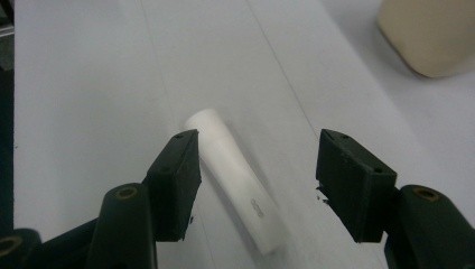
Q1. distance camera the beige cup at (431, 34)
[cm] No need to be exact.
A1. 16 cm

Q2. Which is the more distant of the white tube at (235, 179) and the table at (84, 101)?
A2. The table

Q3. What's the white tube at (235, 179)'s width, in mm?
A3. 20 mm

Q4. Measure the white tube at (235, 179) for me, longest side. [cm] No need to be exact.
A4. 9 cm

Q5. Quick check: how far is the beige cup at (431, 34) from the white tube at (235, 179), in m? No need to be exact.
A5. 0.16 m

